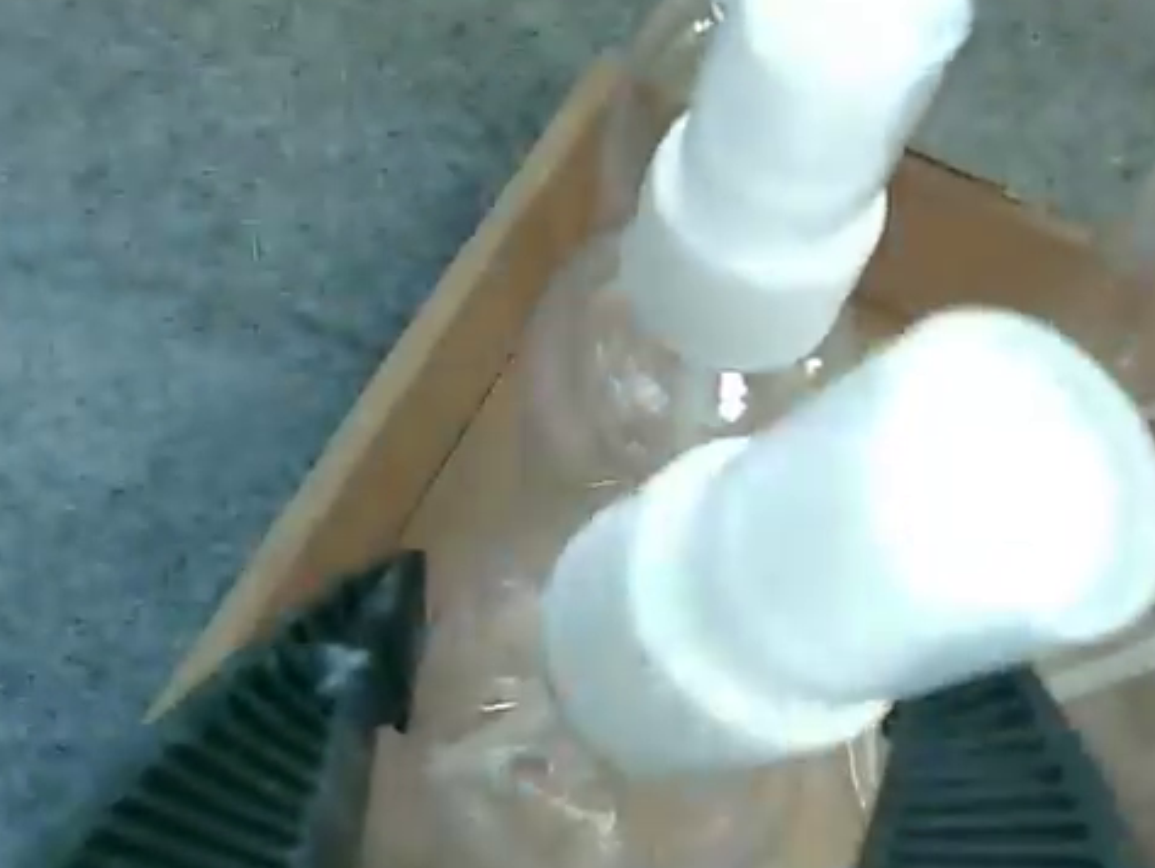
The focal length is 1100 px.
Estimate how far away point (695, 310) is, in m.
0.109
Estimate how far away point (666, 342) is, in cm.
11.6
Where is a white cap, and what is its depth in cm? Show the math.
Position in the image: (749, 240)
Opposite edges: (694, 95), (886, 179)
Size in pixels = sqrt((886 - 694)^2 + (179 - 95)^2) = 210 px
True size: about 1.8 cm
Distance from the camera = focal length * true size / size in pixels = 1100 * 1.8 / 210 = 9.4 cm
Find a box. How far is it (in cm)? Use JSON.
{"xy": [420, 469], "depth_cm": 20.2}
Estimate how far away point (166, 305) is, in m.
0.233
